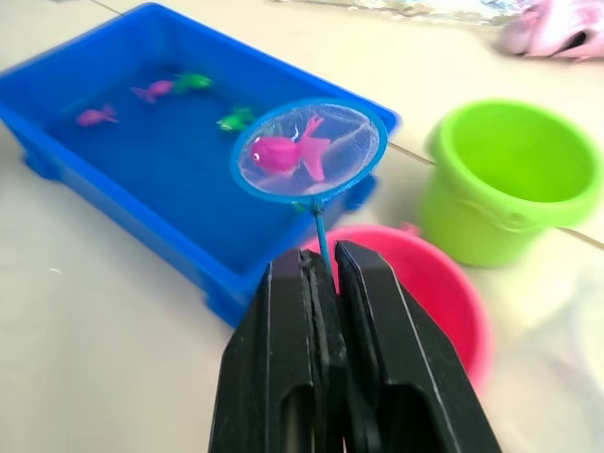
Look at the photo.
the spot at pixel (x=408, y=30)/the spot at pixel (x=283, y=113) farther from lens: The spot at pixel (x=408, y=30)
estimated depth of the pink fish @ (x=283, y=153): 20.0cm
the spot at pixel (x=554, y=18) depth value: 47.5cm
distance camera to the spot at pixel (x=470, y=261): 30.0cm
the spot at pixel (x=259, y=185) observed depth: 18.5cm
range to the spot at pixel (x=354, y=165): 18.2cm
the spot at pixel (x=466, y=8) range from camera: 54.3cm
dist the spot at pixel (x=470, y=261) to the pink fish @ (x=283, y=153): 18.3cm
